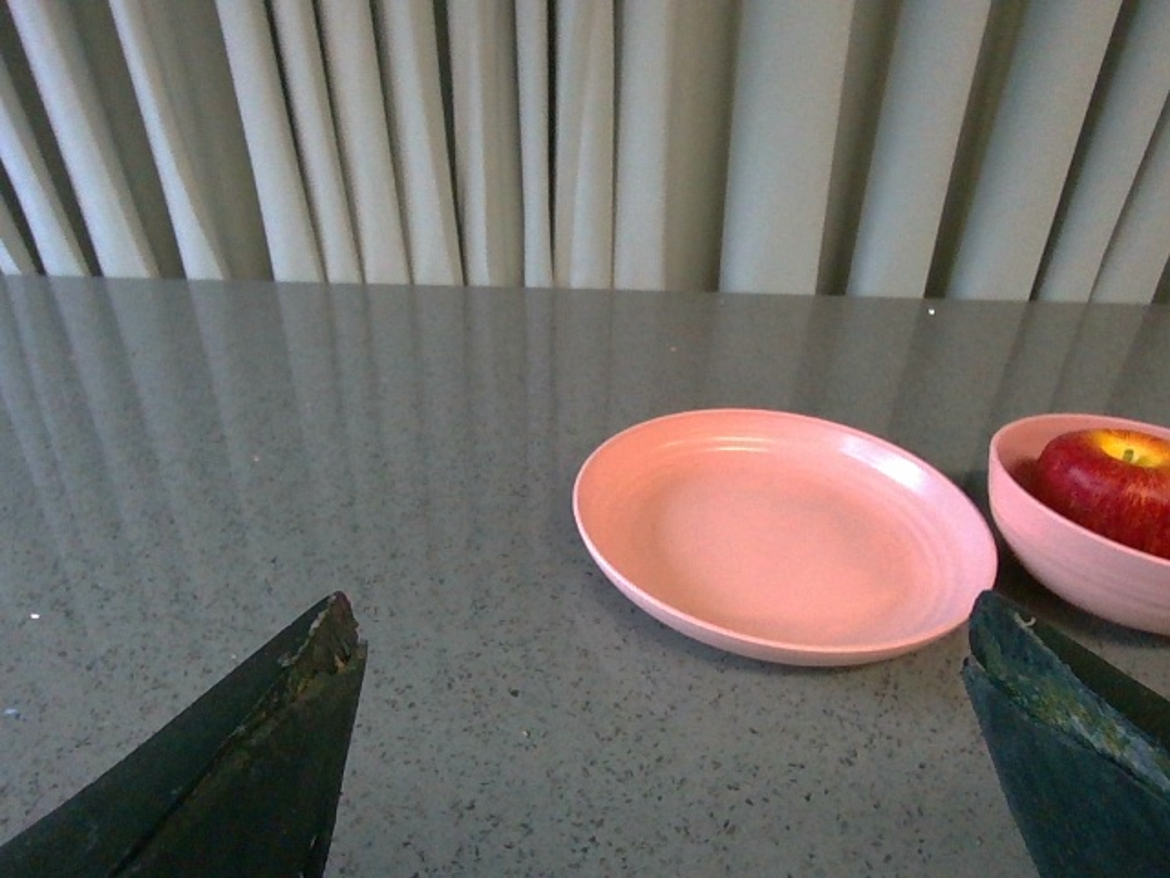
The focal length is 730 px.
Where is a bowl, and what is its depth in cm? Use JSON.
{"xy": [1070, 551], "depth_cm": 29.1}
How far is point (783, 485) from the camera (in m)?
0.409
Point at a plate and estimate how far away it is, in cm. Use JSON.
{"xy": [787, 531], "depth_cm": 37.1}
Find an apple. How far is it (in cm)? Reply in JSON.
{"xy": [1116, 483], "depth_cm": 31.3}
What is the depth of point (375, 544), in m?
0.361
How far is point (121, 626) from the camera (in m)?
0.307
